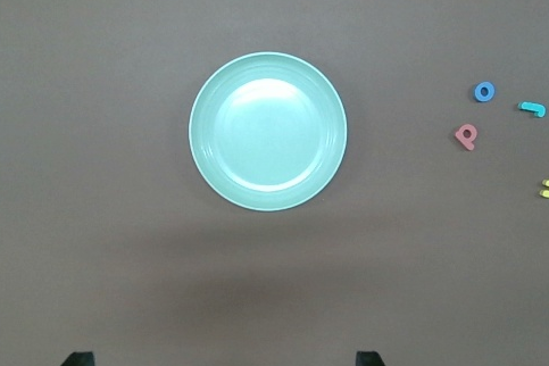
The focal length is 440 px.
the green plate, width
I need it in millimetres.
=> Just about 196 millimetres.
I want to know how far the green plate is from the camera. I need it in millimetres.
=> I'd say 568 millimetres.
